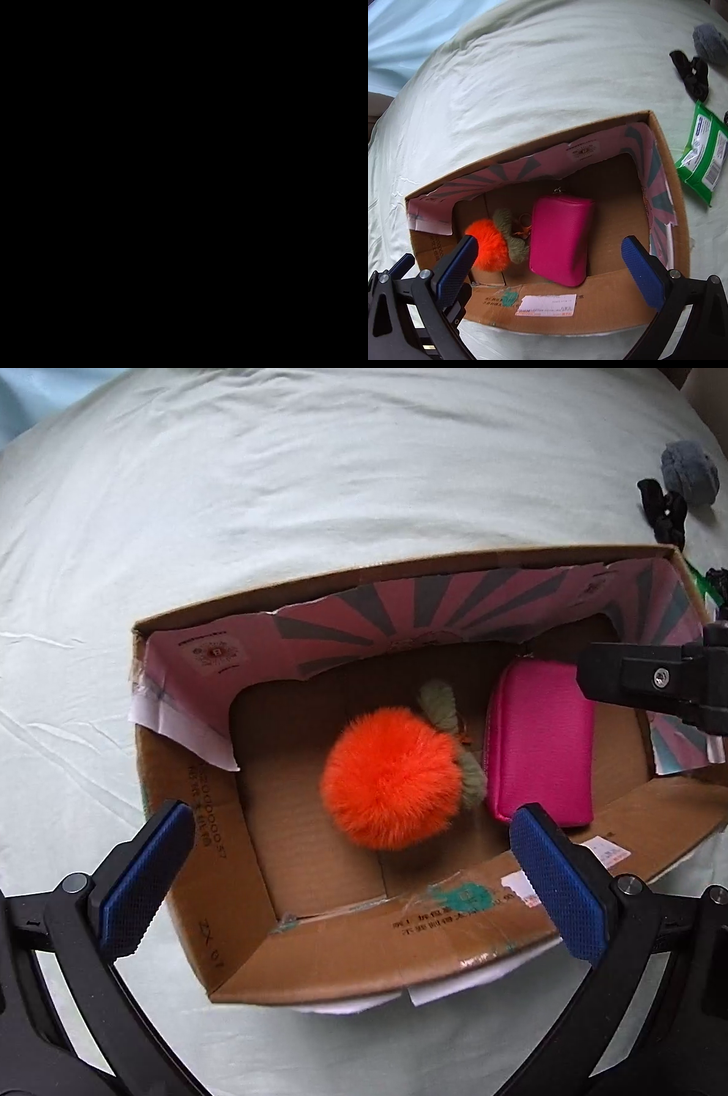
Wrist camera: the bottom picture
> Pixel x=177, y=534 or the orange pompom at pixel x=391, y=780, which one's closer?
orange pompom at pixel x=391, y=780
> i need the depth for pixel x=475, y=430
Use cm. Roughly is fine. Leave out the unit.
29
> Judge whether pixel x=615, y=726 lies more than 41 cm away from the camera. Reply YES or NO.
NO
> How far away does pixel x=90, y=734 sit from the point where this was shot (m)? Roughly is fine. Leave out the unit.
0.23
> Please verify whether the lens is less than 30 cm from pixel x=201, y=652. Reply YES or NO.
YES
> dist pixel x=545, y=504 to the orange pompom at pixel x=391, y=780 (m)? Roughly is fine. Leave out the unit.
0.30
